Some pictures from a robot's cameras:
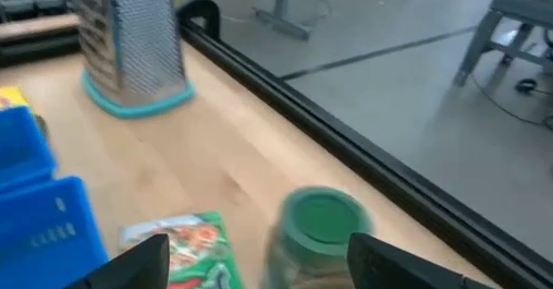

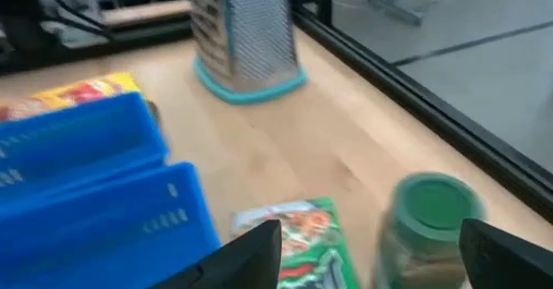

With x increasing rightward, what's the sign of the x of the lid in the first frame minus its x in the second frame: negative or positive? Negative
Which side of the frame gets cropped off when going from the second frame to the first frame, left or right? Left
